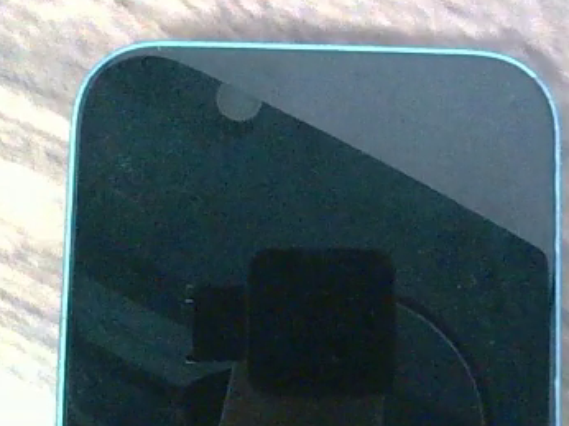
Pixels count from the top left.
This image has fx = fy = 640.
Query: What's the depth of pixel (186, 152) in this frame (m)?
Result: Around 0.096 metres.
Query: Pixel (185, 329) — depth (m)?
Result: Around 0.092 metres.
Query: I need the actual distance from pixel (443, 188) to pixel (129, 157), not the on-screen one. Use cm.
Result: Around 4.6 centimetres.
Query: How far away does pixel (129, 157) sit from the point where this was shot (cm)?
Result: Around 9.6 centimetres.
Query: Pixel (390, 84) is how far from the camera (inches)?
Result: Around 3.8 inches.
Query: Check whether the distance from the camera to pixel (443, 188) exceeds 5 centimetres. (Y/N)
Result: Y.
